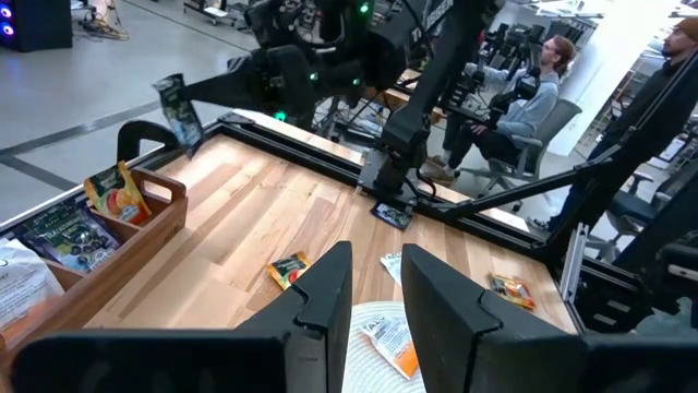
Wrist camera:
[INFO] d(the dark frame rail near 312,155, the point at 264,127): 128 mm
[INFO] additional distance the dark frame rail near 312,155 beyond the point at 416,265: 668 mm
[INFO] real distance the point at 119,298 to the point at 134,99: 2645 mm
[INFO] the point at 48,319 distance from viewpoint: 274 mm
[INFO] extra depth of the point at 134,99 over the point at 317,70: 2106 mm
